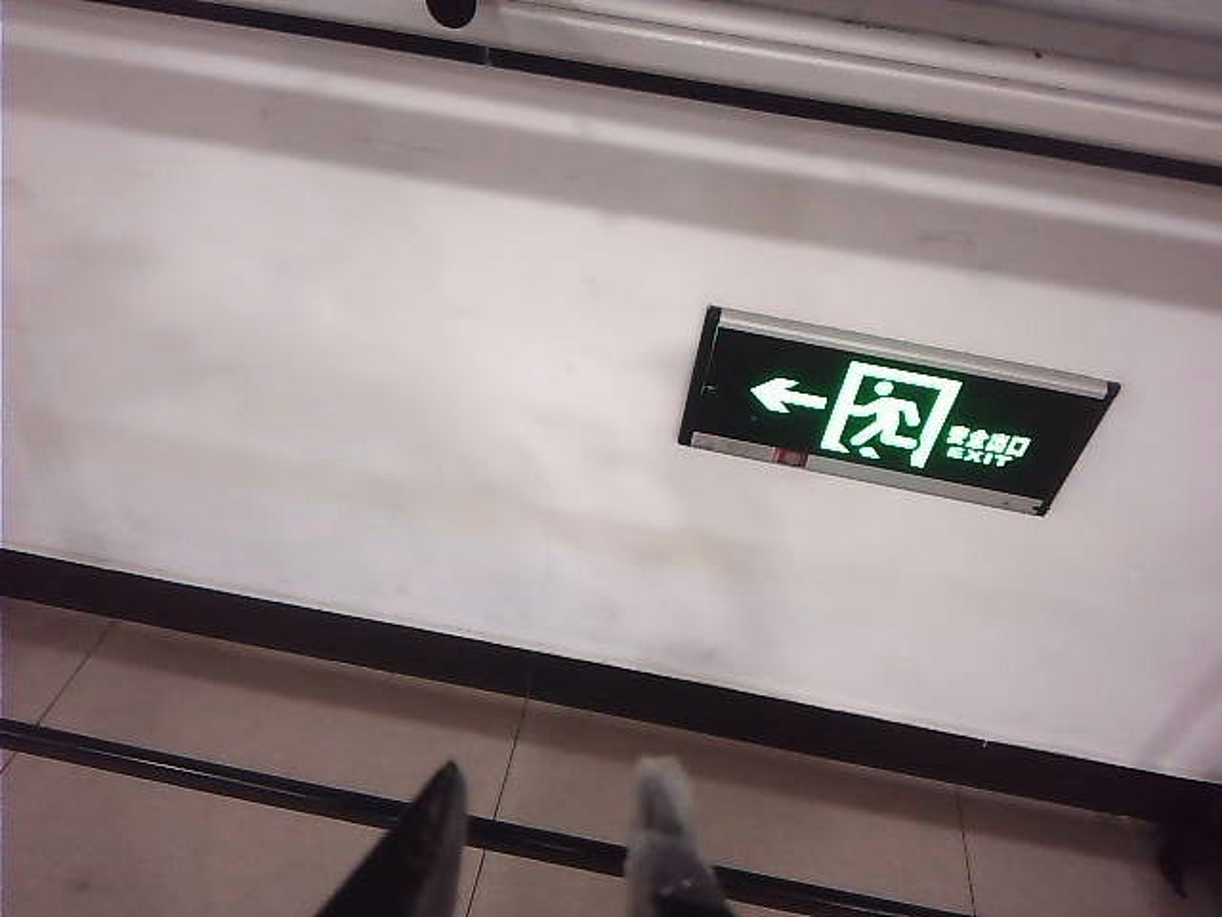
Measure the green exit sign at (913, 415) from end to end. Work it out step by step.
Actual size ≈ 36.8 cm
Endpoints: (694, 373), (1082, 449)
Size in pixels = √((1082 - 694)² + (449 - 373)²) = 395 px
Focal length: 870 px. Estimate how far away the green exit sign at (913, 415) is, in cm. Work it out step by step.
Distance = focal length × actual size / size in pixels = 870 × 36.8 / 395 = 81.1 cm
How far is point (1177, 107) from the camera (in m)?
0.33
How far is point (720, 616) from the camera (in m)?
1.05
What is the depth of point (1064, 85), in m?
0.34
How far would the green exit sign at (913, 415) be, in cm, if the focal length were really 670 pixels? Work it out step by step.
Distance = focal length × actual size / size in pixels = 670 × 36.8 / 395 = 62.4 cm
